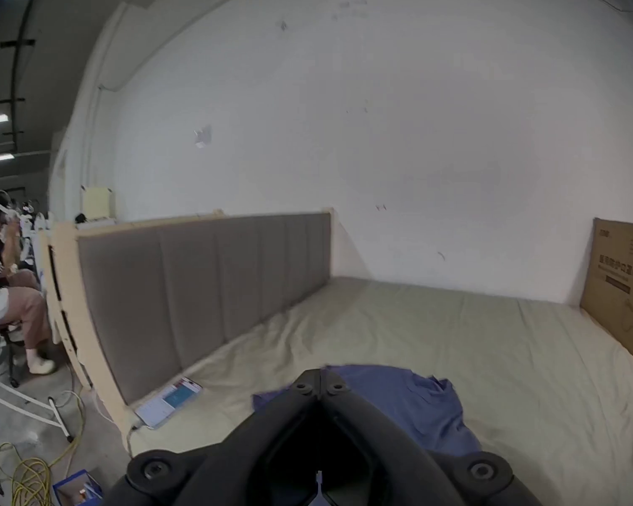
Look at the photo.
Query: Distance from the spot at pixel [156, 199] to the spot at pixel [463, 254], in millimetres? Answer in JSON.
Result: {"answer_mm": 2547}
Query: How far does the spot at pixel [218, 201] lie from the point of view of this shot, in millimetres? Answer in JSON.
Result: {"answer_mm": 1610}
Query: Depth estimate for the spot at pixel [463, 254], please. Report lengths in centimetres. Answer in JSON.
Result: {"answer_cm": 103.6}
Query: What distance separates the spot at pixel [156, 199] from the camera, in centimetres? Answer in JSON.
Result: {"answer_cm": 198.1}
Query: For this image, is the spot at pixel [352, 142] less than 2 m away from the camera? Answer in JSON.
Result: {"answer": true}
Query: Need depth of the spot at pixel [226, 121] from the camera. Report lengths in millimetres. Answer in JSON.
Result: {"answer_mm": 1488}
